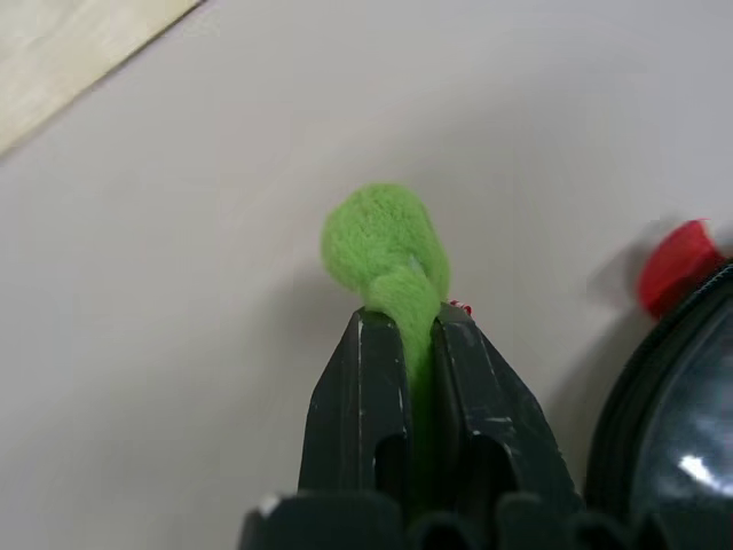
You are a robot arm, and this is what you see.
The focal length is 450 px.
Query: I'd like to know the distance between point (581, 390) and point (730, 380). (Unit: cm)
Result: Just about 3.5 cm.
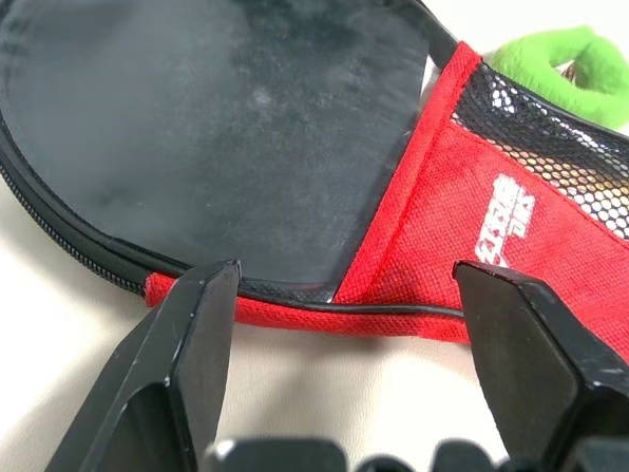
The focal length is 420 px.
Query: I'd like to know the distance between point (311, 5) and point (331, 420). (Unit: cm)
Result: Just about 16.1 cm.
